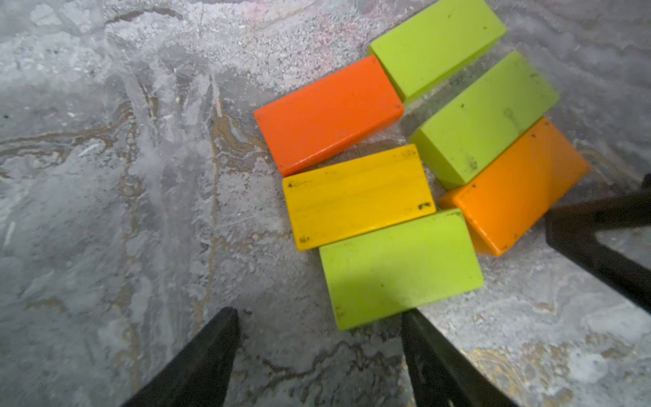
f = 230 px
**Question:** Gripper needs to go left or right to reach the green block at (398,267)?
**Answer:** right

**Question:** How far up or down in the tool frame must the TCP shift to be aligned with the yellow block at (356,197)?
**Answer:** up 4.6 cm

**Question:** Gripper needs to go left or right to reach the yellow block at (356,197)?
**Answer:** right

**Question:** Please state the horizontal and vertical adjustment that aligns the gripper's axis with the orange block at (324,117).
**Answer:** right 0.1 cm / up 7.1 cm

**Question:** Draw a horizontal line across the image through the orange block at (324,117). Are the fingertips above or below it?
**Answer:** below

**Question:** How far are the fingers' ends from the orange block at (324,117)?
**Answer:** 7.9 cm

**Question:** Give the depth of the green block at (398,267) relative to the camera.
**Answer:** 8.5 cm

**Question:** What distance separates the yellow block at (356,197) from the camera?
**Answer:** 8.9 cm

